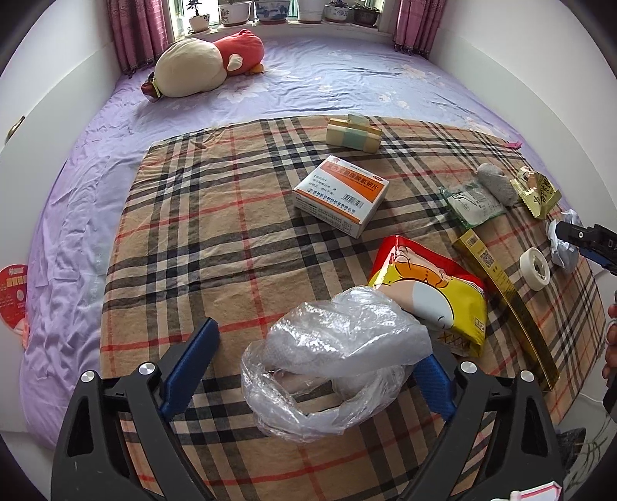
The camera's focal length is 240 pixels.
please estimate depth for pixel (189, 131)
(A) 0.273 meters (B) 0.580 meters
(B) 0.580 meters
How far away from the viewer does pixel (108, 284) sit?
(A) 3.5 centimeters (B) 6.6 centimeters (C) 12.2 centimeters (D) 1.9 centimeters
(C) 12.2 centimeters
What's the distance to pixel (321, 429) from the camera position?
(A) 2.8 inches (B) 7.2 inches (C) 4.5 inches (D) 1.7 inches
(A) 2.8 inches
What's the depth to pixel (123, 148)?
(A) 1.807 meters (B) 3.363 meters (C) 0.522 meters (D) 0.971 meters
(C) 0.522 meters
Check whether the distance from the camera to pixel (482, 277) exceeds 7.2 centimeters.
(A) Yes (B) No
(A) Yes
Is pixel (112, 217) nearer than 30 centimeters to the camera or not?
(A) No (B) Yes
(A) No
